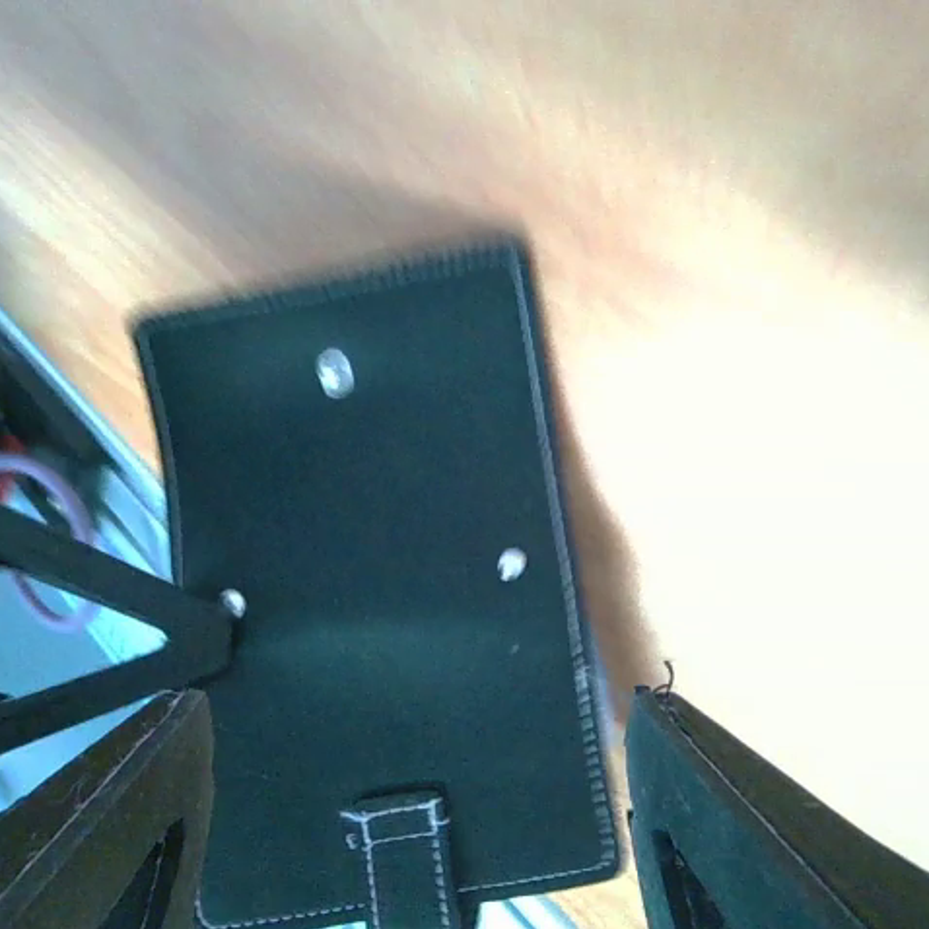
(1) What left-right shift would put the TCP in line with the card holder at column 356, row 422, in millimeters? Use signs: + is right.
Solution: -17
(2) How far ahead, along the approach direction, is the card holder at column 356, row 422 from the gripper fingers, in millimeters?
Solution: 112
